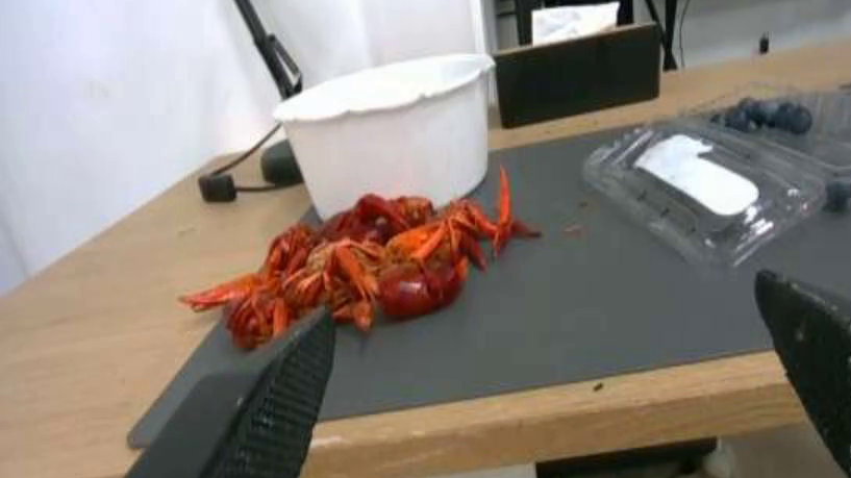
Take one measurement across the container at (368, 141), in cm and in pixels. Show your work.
Real size ≈ 18.7 cm
Opposite edges: (295, 153), (486, 123)
Apparent size = √((486 − 295)² + (153 − 123)²) = 193 px
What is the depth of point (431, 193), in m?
0.480
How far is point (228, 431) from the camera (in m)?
0.080
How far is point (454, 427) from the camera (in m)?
0.261
